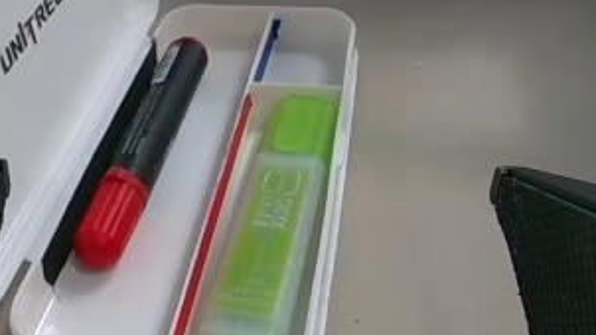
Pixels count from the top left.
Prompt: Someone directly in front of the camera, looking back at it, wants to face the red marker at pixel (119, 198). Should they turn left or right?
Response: Right.

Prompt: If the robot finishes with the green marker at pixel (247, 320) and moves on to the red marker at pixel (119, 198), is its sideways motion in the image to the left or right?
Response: Left.

